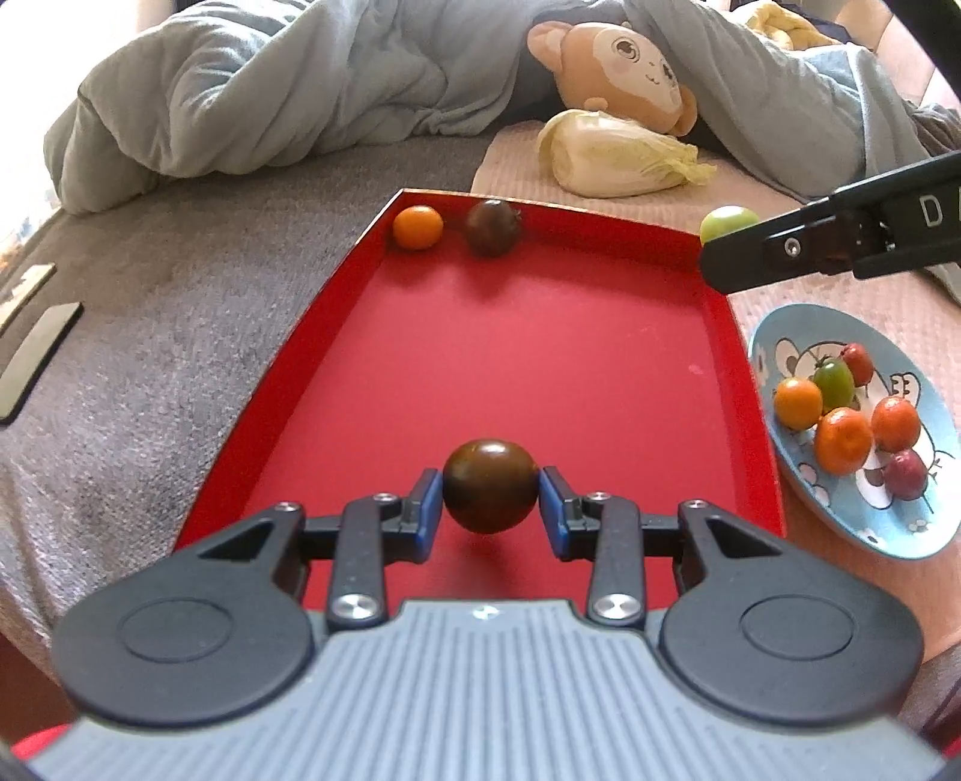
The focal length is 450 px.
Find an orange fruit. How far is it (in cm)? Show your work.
Location: (418, 227)
Edge pixels: (392, 228), (443, 228)
Span in the image = 443 − 392 = 51 px
True span ≈ 3.7 cm
Depth = focal length × true span ÷ span in the image = 450 × 3.7 ÷ 51 = 32.6 cm
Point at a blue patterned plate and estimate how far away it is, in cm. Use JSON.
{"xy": [781, 337], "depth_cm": 26.2}
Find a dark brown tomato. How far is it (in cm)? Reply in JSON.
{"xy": [490, 493], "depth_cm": 14.6}
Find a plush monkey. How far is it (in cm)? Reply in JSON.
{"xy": [619, 66], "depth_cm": 40.0}
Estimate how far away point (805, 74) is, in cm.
42.0
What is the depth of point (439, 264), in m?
0.309
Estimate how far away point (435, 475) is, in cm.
13.9
